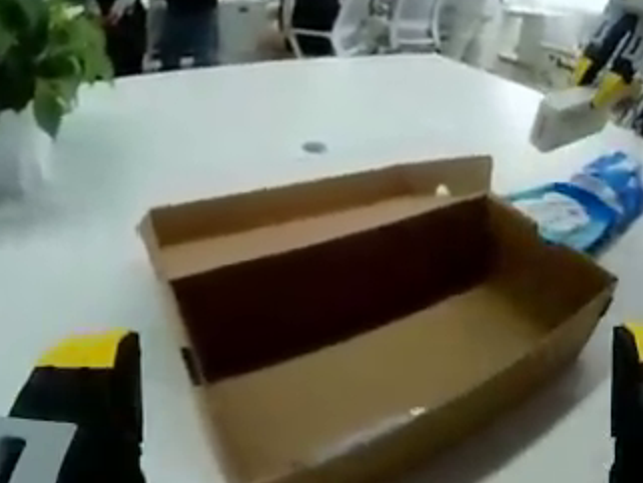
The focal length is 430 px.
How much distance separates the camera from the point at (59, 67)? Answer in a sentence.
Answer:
Along the camera's viewing axis, the point at (59, 67) is 0.454 metres out.
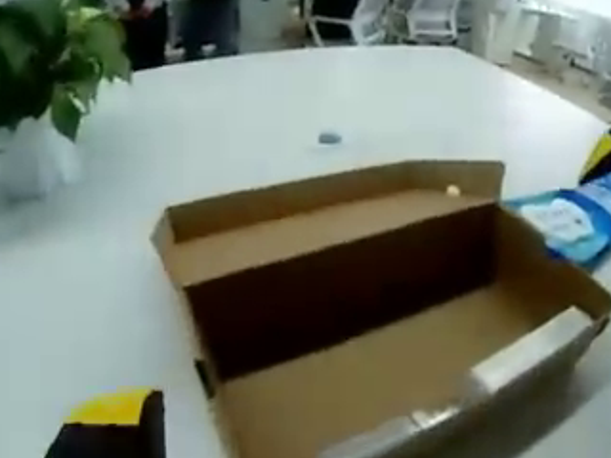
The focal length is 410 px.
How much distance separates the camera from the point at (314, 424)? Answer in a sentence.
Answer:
Along the camera's viewing axis, the point at (314, 424) is 0.275 metres out.
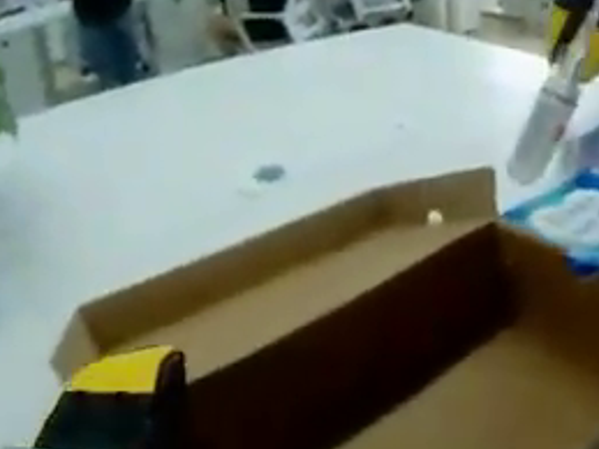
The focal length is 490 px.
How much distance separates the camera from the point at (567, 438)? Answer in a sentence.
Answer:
Along the camera's viewing axis, the point at (567, 438) is 0.257 metres out.
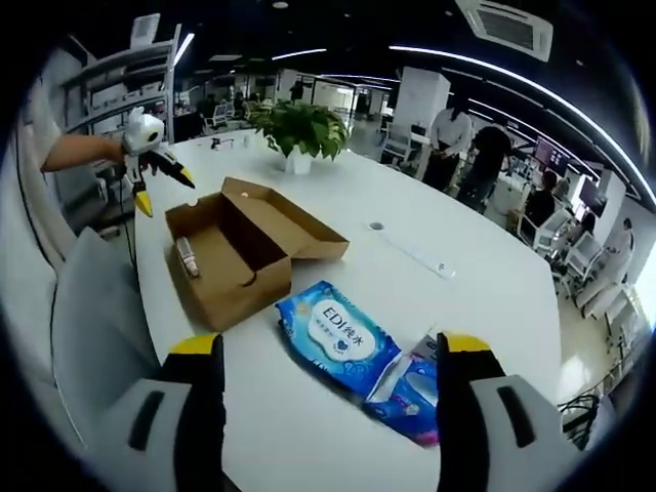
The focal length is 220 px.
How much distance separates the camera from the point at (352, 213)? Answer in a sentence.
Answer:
Along the camera's viewing axis, the point at (352, 213) is 0.639 metres out.
